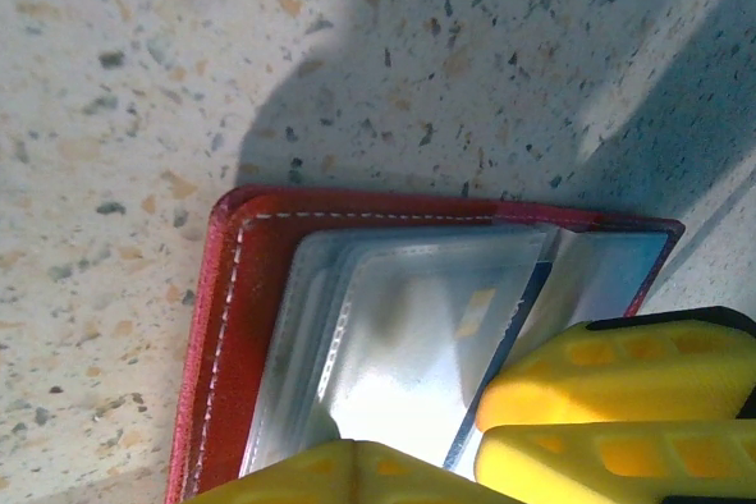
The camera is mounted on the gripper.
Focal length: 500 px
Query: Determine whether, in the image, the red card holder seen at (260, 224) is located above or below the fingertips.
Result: In the image, the red card holder seen at (260, 224) is above the fingertips.
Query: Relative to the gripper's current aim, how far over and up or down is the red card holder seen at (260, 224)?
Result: Move 12 millimeters to the left and 50 millimeters up.
